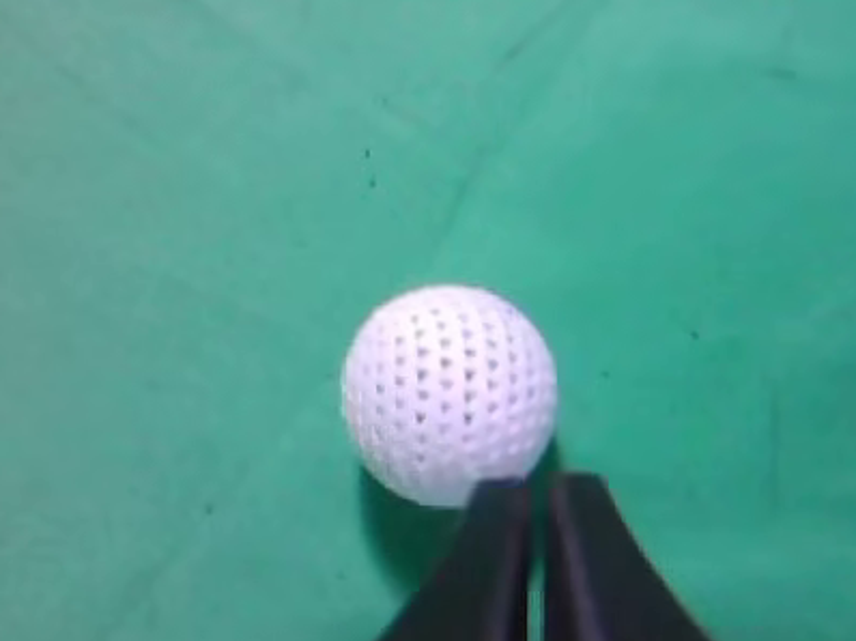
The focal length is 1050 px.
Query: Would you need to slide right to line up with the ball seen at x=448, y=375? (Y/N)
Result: N.
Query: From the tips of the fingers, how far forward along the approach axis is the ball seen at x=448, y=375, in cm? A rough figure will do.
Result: 6
